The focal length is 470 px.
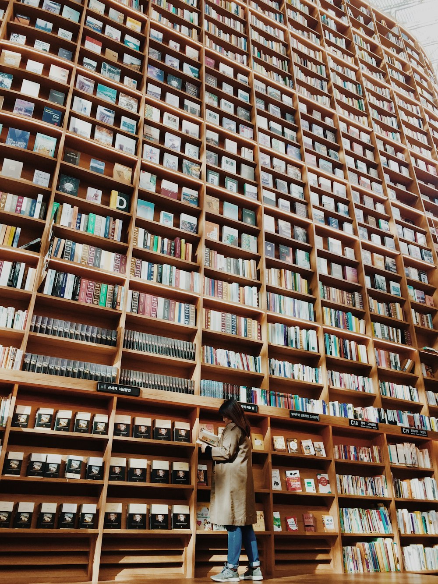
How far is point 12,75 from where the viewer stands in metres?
4.29

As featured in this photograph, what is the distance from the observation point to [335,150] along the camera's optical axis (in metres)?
6.65

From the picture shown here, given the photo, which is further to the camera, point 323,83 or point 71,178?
point 323,83

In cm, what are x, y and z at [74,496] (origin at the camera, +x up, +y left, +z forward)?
(-147, 103, 339)

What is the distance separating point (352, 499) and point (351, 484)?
349 millimetres

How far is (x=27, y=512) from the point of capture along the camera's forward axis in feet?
10.0

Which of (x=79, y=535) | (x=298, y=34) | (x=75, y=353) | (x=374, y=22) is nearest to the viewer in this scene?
(x=79, y=535)

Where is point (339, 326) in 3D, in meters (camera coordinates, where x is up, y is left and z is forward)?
(-0.38, -1.34, 5.25)

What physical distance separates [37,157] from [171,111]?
1723mm

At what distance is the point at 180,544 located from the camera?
3.61 m

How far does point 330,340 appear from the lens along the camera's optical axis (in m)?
5.11

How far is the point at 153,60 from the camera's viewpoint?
527cm

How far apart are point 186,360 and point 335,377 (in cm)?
179

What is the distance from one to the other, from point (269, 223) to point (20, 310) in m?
2.84

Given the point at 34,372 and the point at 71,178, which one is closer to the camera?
the point at 34,372

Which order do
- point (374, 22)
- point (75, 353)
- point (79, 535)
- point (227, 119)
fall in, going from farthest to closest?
point (374, 22) > point (227, 119) > point (75, 353) > point (79, 535)

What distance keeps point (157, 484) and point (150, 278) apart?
5.64 ft

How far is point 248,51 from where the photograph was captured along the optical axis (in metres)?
6.33

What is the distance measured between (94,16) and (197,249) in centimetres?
280

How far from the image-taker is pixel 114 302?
3916 mm

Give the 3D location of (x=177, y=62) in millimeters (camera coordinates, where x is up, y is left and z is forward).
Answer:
(2681, 483, 5523)

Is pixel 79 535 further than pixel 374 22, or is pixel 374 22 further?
pixel 374 22

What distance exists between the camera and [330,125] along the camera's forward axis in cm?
668
